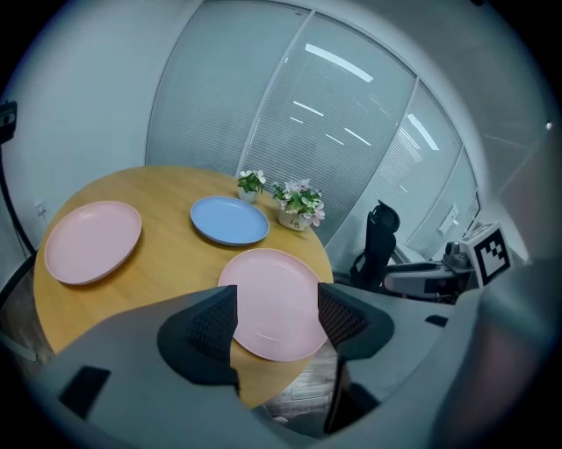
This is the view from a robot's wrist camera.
How far would I have to move to get from point x=383, y=254 to point x=254, y=325 in a straight line? I need it in cm.
Answer: 107.3 cm
Nearer to camera: point x=392, y=155, or point x=256, y=260?
Answer: Point x=256, y=260
How much distance separates the camera from point x=254, y=325? I need it in cm.
Answer: 19.9 cm
Between point x=333, y=252 and point x=173, y=150, what's closest to the camera?
Answer: Point x=173, y=150
distance camera point x=383, y=254
I need it in cm.
Answer: 86.1 cm
Depth of point x=291, y=171 from the viewer? I need it in cm.
Answer: 104.7 cm
